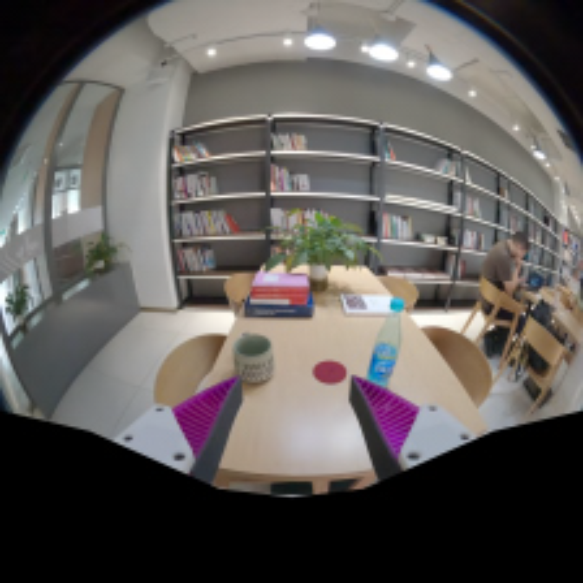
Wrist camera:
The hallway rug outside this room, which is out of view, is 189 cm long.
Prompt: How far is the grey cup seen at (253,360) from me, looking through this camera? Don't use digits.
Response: Forty-nine centimetres

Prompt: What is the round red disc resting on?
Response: The round red disc is resting on the wooden table.

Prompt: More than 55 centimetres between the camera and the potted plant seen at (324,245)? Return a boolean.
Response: True

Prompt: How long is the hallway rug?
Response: The hallway rug is 189 cm long.

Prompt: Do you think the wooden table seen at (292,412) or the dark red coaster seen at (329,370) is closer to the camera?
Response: The wooden table

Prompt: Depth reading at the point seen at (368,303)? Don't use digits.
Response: Ninety-one centimetres

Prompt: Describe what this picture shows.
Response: A gripper with two purple-lined fingers faces a wooden table holding a cup, a bottle, books and a plant, with bookshelves along the wall behind and a person seated on the right.

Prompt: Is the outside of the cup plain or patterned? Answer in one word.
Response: Patterned

